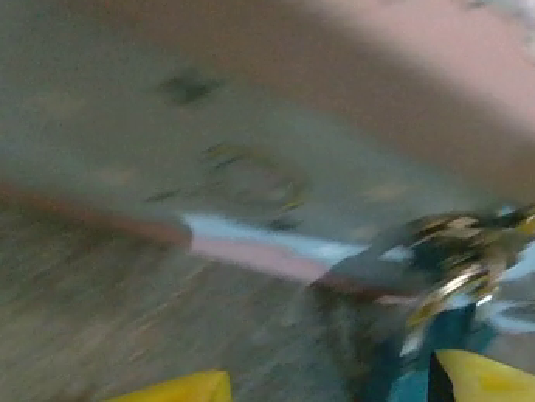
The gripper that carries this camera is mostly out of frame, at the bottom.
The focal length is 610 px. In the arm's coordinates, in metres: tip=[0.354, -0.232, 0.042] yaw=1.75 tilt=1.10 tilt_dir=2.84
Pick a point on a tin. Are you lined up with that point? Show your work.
Tin: pixel (300, 17)
Spot straight below the gripper: (225, 397)
Offset right in the picture ~ -0.041 m, ignoring height (the point only appears right of the landing spot because of the viewpoint)
Offset up in the picture ~ 0.023 m
Picture right, in the arm's axes = (cos(yaw), sin(yaw)) = (cos(1.75), sin(1.75)) = (-0.178, 0.984)
Picture up, in the arm's axes = (-sin(yaw), cos(yaw)) = (-0.984, -0.178)
Move = offset right * picture right + offset up * picture up = -0.041 * (-0.178, 0.984) + 0.023 * (-0.984, -0.178) = (-0.015, -0.044) m
Target = tip + move = (0.354, -0.232) + (-0.015, -0.044) = (0.339, -0.276) m
Distance to move = sqrt((-0.015)**2 + (-0.044)**2) = 0.046 m
Lined up (within 0.02 m)? 0.046 >= 0.02, so no
